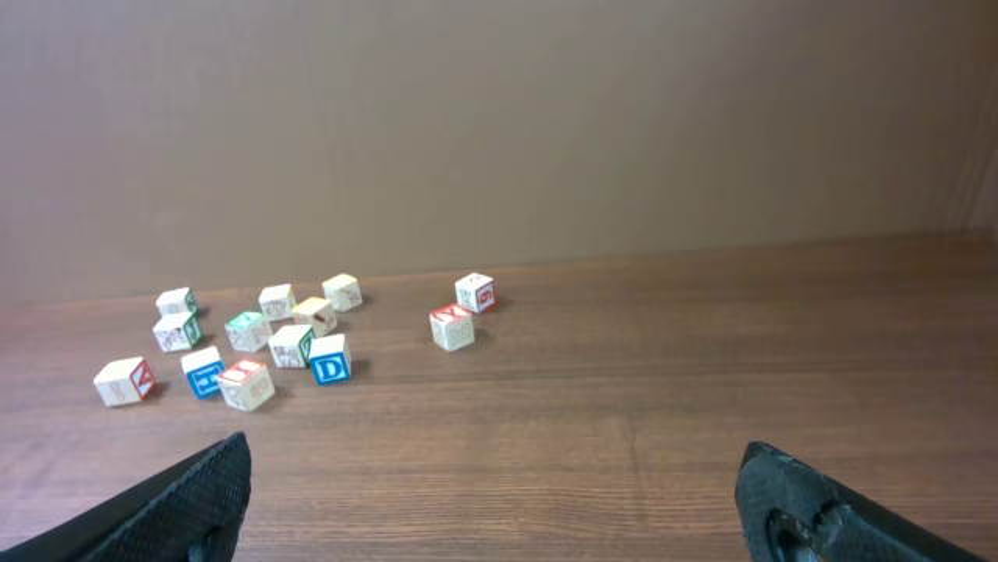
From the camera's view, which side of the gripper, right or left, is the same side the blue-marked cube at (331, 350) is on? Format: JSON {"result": "left"}
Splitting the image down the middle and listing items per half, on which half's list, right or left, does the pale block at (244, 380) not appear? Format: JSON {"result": "right"}
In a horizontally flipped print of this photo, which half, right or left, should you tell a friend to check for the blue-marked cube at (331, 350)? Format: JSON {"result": "right"}
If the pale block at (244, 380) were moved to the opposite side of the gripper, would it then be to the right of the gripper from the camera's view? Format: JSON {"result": "yes"}
